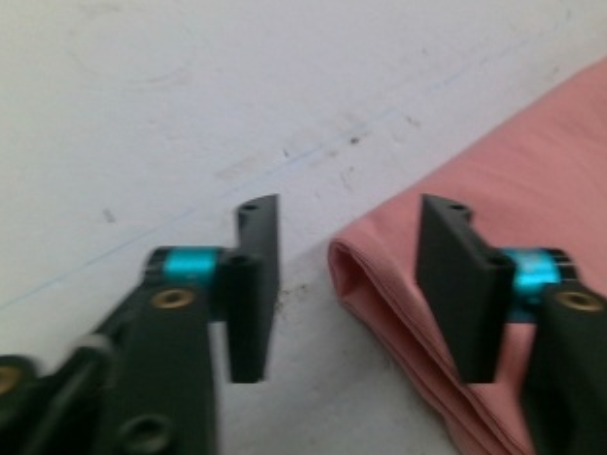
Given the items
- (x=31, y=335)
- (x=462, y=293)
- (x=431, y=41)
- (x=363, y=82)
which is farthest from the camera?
(x=431, y=41)

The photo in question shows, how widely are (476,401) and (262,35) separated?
0.18 metres

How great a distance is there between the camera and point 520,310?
0.08 metres

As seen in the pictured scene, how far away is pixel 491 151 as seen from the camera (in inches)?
6.95

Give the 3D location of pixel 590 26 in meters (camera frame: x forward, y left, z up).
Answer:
(0.269, -0.188, 0.132)

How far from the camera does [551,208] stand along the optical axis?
16.2 centimetres

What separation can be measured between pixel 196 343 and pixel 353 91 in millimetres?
153

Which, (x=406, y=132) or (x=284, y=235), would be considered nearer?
(x=284, y=235)

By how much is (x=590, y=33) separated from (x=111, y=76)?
28.4 centimetres

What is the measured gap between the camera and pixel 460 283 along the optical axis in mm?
83

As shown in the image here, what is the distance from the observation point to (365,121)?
178 millimetres

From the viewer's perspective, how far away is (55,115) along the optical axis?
0.494 feet

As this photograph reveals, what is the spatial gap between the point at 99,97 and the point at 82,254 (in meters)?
0.07

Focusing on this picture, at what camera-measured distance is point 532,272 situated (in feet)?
0.25

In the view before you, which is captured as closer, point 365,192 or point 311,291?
point 311,291

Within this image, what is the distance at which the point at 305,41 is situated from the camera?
201 mm

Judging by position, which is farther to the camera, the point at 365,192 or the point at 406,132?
the point at 406,132

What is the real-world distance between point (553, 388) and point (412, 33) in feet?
0.67

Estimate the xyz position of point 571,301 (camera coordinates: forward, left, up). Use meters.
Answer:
(0.070, -0.045, -0.012)

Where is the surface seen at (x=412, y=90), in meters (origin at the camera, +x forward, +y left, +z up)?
(0.196, -0.051, 0.065)

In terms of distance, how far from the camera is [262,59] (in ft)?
0.62

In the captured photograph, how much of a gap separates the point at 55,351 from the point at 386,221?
0.10 m

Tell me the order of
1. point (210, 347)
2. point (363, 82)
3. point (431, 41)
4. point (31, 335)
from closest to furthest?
1. point (210, 347)
2. point (31, 335)
3. point (363, 82)
4. point (431, 41)
